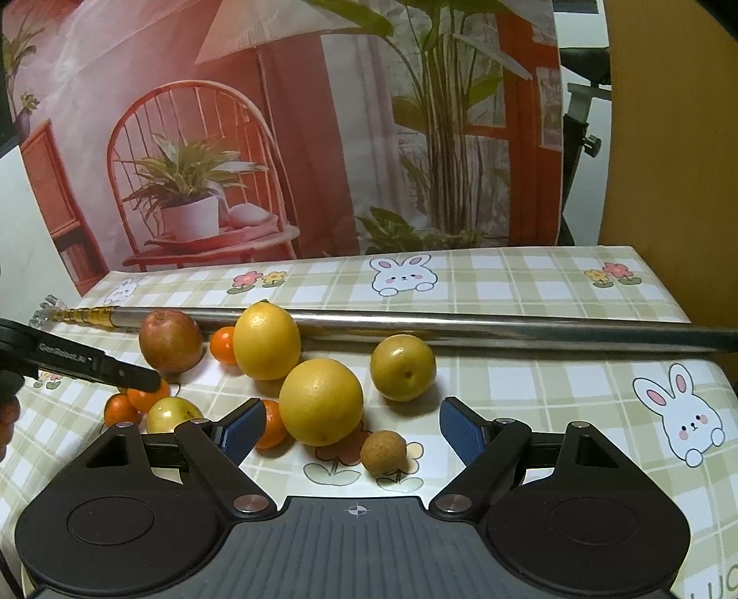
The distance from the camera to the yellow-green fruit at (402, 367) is 9.0 in.
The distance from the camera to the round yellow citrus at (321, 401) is 8.2 in.
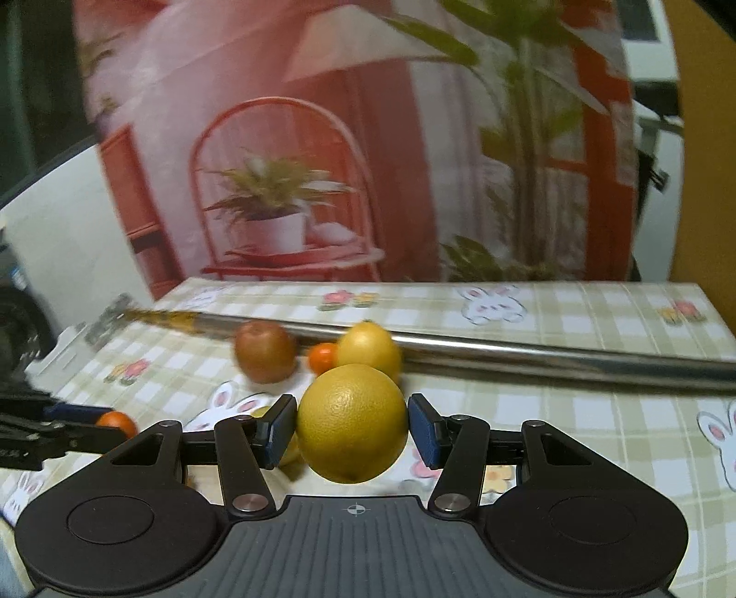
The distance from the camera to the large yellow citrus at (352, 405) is 5.0 in.
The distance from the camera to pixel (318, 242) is 27.8 in.
